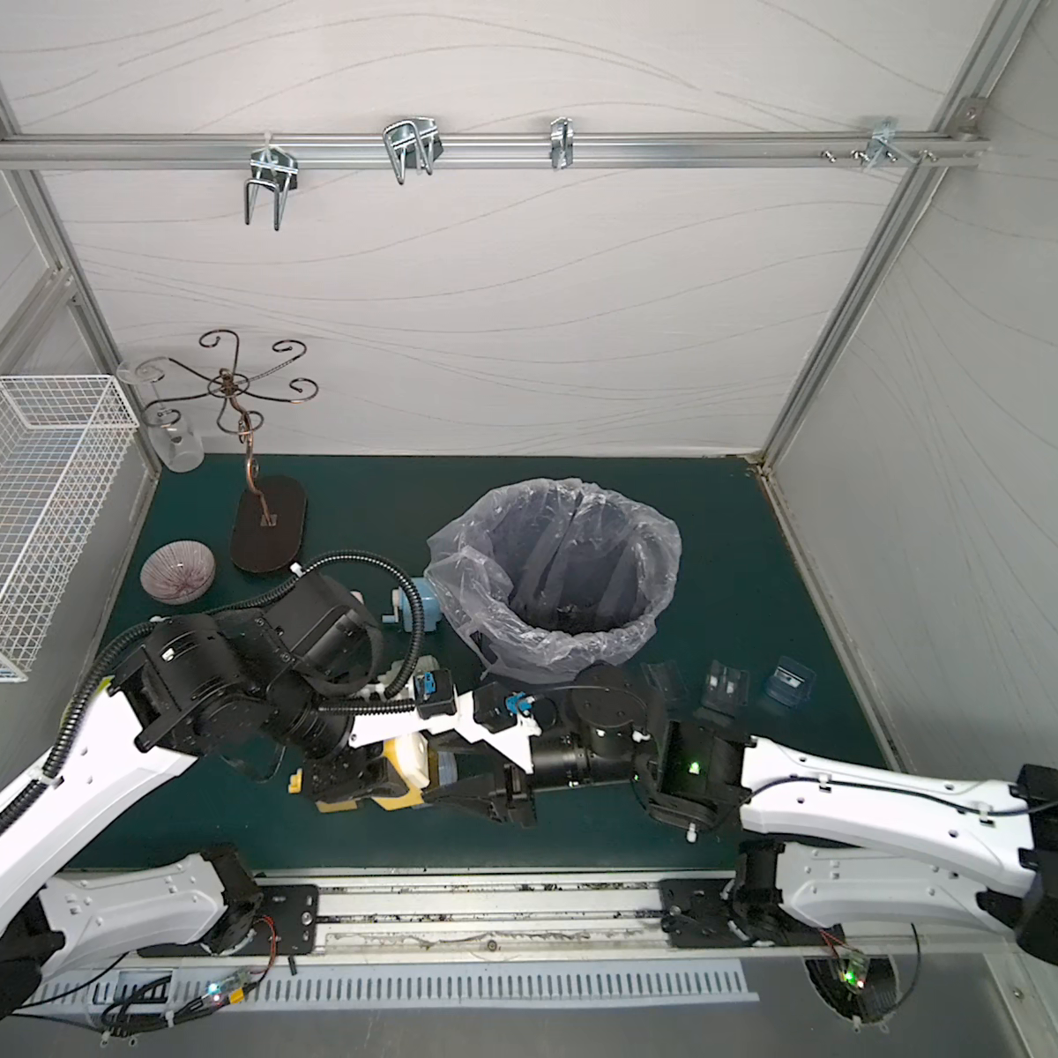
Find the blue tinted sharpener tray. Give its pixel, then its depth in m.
(790, 676), 0.949 m
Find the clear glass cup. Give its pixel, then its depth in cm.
(170, 436), 98.7 cm
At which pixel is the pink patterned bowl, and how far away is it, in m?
(175, 571), 1.047 m
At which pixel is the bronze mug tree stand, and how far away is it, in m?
(271, 513), 1.113 m
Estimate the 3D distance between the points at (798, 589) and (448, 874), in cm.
71.5
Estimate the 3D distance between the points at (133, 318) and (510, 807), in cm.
92.0
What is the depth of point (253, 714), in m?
0.41
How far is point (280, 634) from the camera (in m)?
0.46
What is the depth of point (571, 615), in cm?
93.2
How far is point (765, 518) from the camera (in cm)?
116.3
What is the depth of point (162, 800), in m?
0.43
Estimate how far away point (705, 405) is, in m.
1.17
